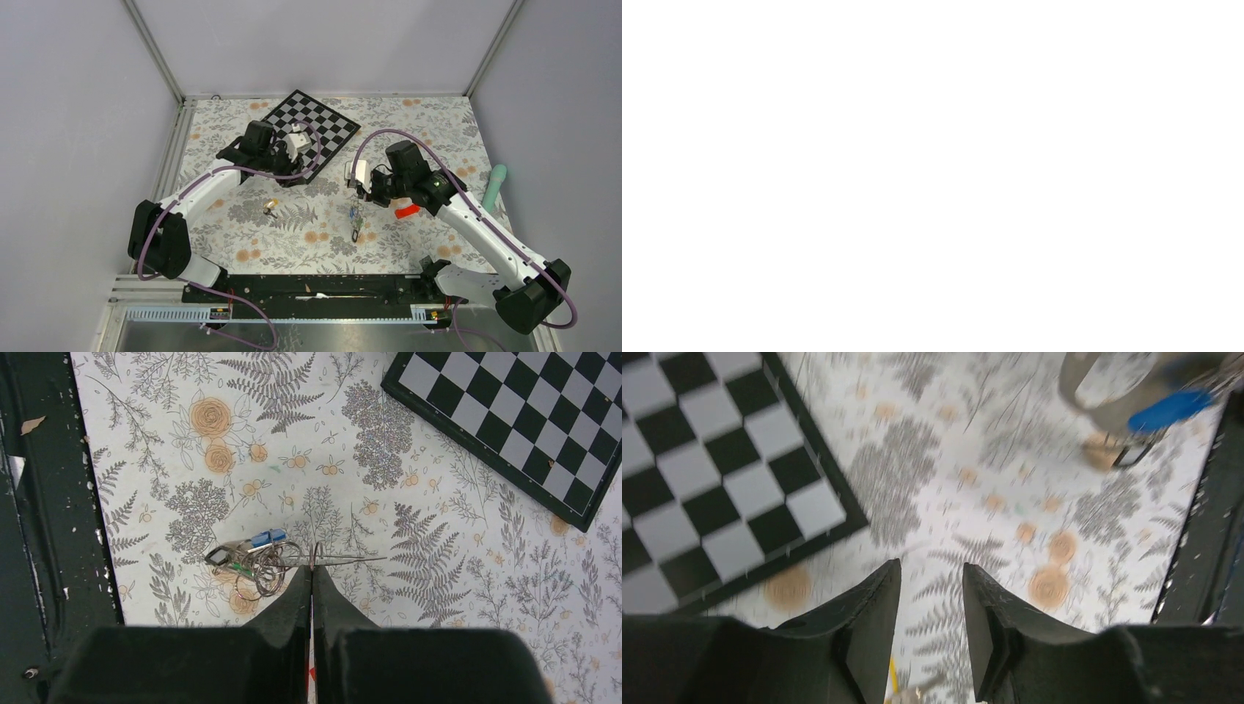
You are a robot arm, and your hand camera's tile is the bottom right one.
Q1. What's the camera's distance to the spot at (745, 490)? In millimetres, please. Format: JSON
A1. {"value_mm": 250}

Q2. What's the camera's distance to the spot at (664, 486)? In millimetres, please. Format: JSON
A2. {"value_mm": 243}

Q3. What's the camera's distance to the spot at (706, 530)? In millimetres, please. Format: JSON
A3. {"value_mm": 245}

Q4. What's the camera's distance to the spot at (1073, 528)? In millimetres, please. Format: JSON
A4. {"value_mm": 307}

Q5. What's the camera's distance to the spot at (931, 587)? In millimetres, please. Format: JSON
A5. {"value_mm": 287}

